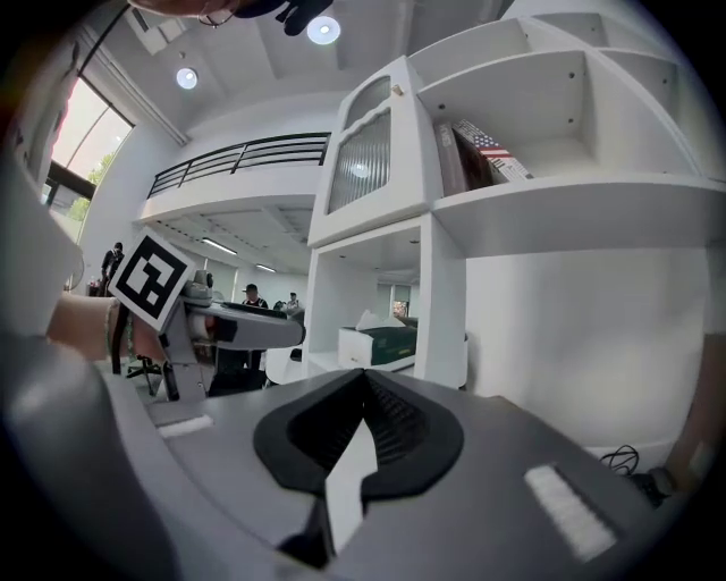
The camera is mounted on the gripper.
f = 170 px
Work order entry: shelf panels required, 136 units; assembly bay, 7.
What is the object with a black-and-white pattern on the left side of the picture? It is a square fiducial marker, printed in black and white.
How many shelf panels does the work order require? The work order requires 136 units of shelf panels.
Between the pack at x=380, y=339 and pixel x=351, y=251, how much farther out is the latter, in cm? about 10.1 cm
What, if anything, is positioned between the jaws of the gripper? A thin, pale, pointed piece of material is visible between the black jaws of the gripper.
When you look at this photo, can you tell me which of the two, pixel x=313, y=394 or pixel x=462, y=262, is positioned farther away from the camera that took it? pixel x=462, y=262
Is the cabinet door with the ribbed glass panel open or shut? The cabinet door with the ribbed glass panel appears to be shut.
